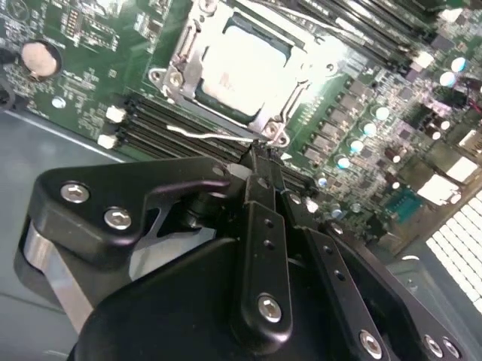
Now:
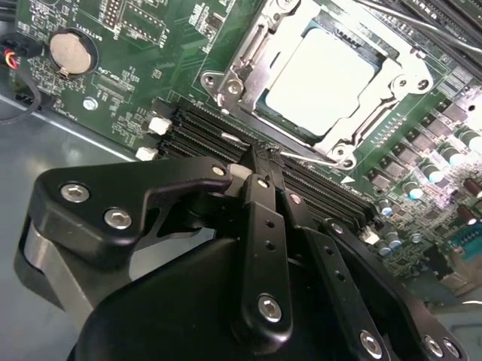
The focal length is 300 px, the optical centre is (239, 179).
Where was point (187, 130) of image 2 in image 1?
[142, 120]
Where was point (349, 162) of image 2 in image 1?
[284, 140]
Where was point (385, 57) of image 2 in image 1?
[292, 46]
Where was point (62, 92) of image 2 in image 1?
[35, 94]
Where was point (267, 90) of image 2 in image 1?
[203, 80]
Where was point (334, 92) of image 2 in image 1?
[257, 78]
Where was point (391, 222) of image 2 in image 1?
[331, 195]
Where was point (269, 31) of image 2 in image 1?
[197, 30]
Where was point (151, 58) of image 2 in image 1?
[106, 60]
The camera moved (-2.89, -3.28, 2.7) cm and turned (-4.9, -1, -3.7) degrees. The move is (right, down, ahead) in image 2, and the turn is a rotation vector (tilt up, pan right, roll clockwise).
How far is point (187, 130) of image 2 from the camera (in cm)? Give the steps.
In image 1: (142, 120)
Lens distortion: small
With the camera's turn undone = (142, 120) rotated by (4.9, 1, 3.7) degrees = (151, 87)
Disparity in y = 87 - 130 = -43 px
Pixels from centre = 87 - 179 = -92 px
Depth = (focal length * move down - pixels from centre * move ahead) / disparity = (300 * (-3.28) - (-92) * 2.7) / (-43) = (-984 - (-248.4)) / (-43) = -735.6 / (-43) = 17.1 cm
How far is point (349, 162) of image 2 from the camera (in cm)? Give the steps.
In image 1: (284, 140)
Lens distortion: small
With the camera's turn undone = (284, 140) rotated by (4.9, 1, 3.7) degrees = (293, 117)
Disparity in x = 293 - 349 = -56 px
Pixels from centre = 293 - 239 = 54 px
Depth = (focal length * move right - pixels from centre * move ahead) / disparity = (300 * (-2.89) - 54 * 2.7) / (-56) = (-867 - 145.8) / (-56) = -1012.8 / (-56) = 18.1 cm
